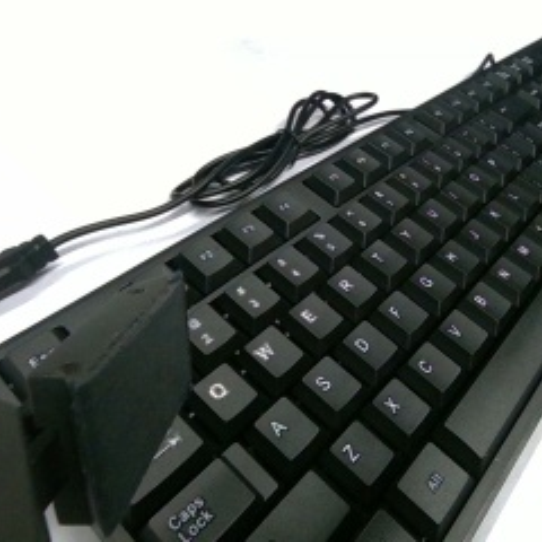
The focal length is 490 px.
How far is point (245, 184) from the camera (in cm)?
21.2
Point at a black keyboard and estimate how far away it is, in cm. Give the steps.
Pixel: (382, 278)
Opposite edges: (300, 173), (491, 501)
Size in pixels = sqrt((491 - 300)^2 + (501 - 173)^2) = 380 px
True size ≈ 13.9 cm
Depth = focal length * true size / size in pixels = 490 * 13.9 / 380 = 17.9 cm
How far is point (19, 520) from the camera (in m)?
0.045
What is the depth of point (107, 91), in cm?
25.6
